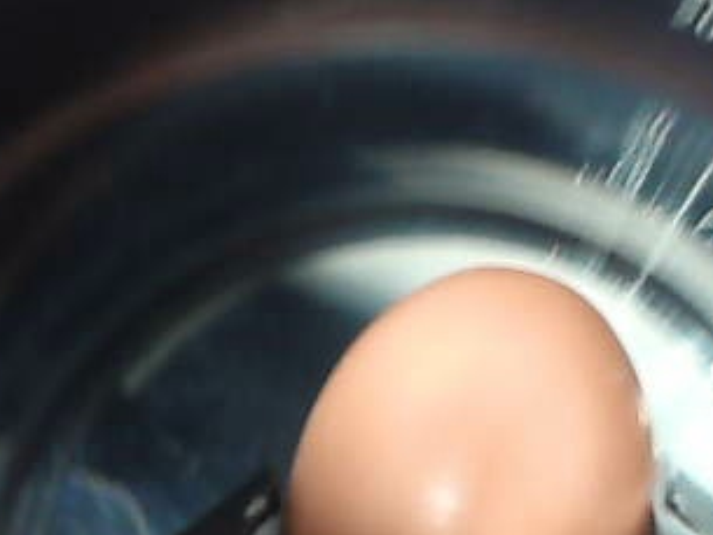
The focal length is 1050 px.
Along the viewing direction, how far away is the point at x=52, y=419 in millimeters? 192 mm
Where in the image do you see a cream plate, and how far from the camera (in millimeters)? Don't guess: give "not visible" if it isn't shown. not visible
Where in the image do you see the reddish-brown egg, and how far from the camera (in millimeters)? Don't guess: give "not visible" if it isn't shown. x=461, y=461, 104 mm
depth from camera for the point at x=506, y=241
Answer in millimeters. 200 mm
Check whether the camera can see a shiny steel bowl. yes
